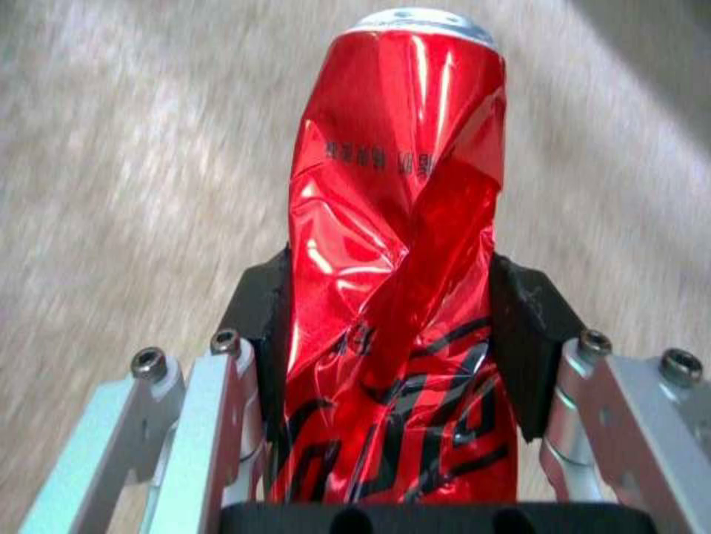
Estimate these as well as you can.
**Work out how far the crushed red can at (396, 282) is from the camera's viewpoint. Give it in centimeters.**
I'd say 10.7 cm.

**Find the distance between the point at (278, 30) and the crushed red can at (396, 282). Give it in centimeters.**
Close to 20.8 cm.

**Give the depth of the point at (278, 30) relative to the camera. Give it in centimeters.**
Roughly 25.5 cm.

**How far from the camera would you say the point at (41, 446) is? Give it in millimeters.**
About 160 mm.

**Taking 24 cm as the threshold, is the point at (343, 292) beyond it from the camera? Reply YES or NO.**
NO.

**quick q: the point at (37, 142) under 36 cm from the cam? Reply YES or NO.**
YES.

